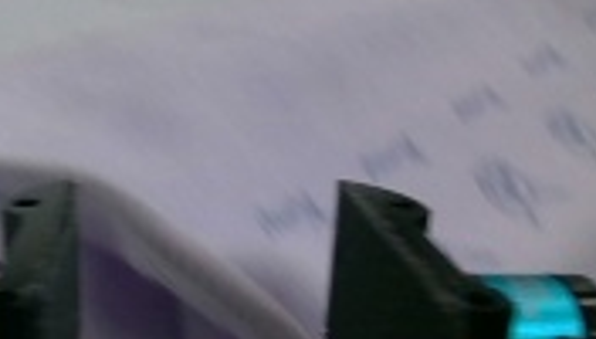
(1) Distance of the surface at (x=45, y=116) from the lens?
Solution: Roughly 17.9 cm
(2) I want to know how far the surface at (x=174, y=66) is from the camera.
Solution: Roughly 21.6 cm
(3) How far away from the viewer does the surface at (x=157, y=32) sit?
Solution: Roughly 22.3 cm
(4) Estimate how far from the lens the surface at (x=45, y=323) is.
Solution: Roughly 7.2 cm
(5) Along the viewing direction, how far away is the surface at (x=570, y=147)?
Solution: Roughly 26.8 cm
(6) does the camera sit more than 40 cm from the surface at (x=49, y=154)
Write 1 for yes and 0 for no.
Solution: 0
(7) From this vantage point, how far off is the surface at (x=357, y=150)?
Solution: Roughly 22.4 cm
